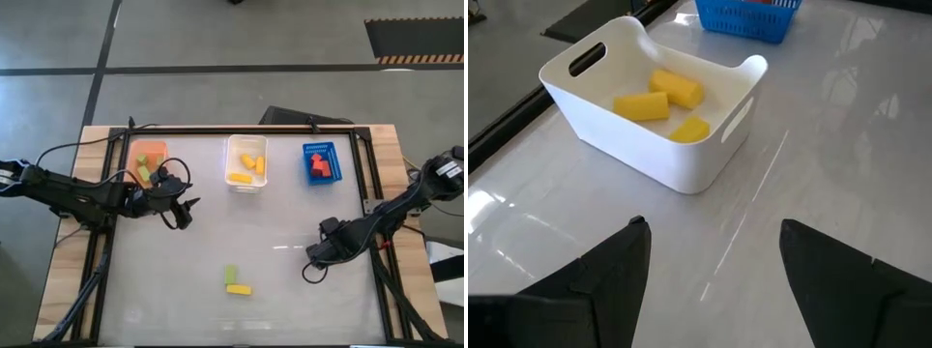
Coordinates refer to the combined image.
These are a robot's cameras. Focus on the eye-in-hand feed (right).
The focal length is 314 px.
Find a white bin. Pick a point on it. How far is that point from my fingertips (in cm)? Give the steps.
Where the fingertips would meet: at (717, 231), depth ≈ 11.0 cm
White bin: at (622, 141), depth ≈ 30.0 cm
Ahead = object depth - fingertip depth = 30.0 - 11.0 = 19.0 cm
Right of the fingertips ≈ -7.3 cm
Down from the fingertips ≈ -5.3 cm
Straight-line distance = sqrt(ahead^2 + right^2 + down^2) = sqrt(19.0^2 + (-7.3)^2 + (-5.3)^2) = 21.0 cm
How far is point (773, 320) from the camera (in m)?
0.24
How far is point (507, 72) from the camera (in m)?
1.85
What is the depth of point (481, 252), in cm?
28.6
